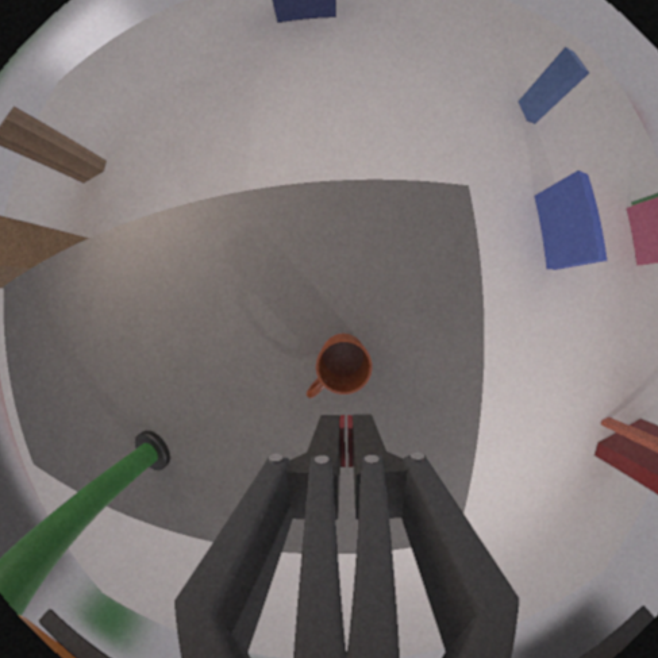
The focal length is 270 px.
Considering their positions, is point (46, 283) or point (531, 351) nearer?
point (46, 283)

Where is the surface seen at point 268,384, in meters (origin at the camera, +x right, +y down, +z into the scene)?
(-0.100, 0.091, 0.421)

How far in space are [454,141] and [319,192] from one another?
4.400 ft

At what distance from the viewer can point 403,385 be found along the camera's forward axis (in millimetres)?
411

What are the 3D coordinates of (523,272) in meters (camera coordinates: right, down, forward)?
(1.065, -0.317, 1.160)

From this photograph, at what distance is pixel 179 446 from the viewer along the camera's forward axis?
439mm

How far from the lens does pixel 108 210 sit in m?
1.252

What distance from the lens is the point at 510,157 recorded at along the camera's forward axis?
1.116 meters

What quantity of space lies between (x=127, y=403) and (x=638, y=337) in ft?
10.179

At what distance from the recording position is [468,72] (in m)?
1.075

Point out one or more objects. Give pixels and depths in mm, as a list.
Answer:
- mug (341, 366): 410 mm

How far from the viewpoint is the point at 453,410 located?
0.409m

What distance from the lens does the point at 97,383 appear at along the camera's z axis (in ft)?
1.455

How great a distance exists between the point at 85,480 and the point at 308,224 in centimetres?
95.8

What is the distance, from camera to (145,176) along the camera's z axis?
122.8 cm

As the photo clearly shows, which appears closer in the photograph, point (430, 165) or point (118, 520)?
point (430, 165)

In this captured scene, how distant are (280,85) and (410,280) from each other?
1.699m

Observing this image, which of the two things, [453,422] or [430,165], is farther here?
[430,165]
